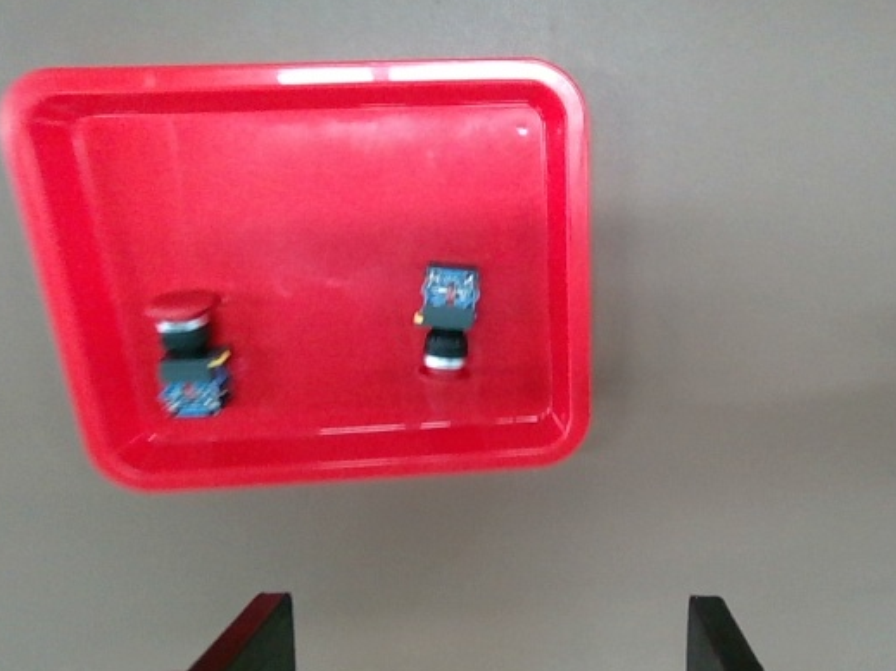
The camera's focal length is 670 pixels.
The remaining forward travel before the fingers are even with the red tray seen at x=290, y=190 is 0.272 m.
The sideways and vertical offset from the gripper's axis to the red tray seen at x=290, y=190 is 0.145 m left and 0.145 m up.
